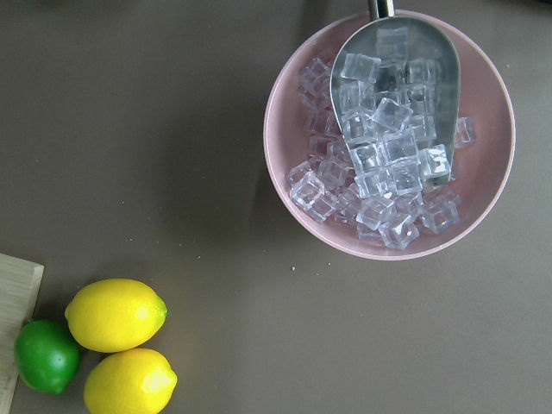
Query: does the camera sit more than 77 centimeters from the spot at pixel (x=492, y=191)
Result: No.
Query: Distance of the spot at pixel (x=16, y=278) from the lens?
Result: Around 40.1 centimeters.
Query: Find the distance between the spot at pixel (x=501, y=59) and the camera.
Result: Around 41.1 centimeters.
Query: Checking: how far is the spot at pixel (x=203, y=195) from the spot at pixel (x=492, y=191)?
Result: Around 26.6 centimeters.
